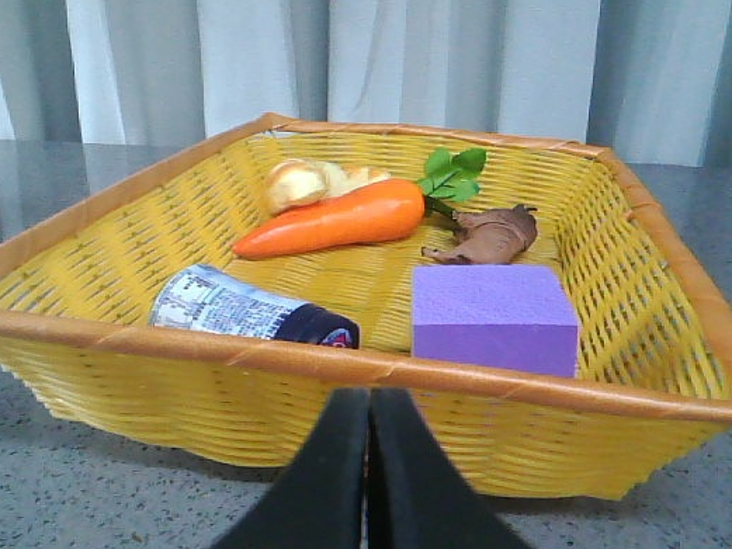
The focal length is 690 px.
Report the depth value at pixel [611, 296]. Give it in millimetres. Looks like 361 millimetres.
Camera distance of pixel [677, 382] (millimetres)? Estimated at 258 millimetres.
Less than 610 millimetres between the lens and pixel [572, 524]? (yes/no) Yes
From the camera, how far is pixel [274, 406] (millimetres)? The camera is 239 millimetres from pixel [274, 406].
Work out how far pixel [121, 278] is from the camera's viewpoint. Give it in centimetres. The camera is 34.2 centimetres from pixel [121, 278].
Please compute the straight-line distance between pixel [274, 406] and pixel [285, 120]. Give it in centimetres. The distance is about 37.3 centimetres.
